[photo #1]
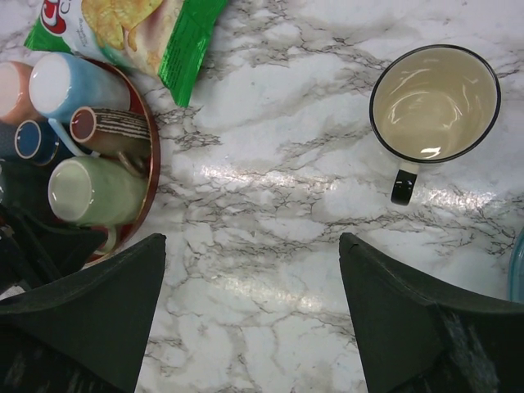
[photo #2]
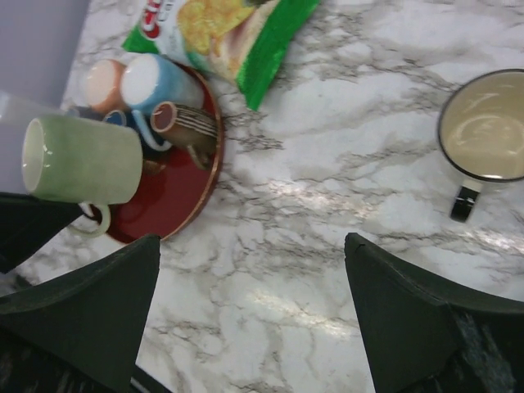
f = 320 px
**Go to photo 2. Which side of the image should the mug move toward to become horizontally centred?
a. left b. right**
b

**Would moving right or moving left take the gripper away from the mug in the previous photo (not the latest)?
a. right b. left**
b

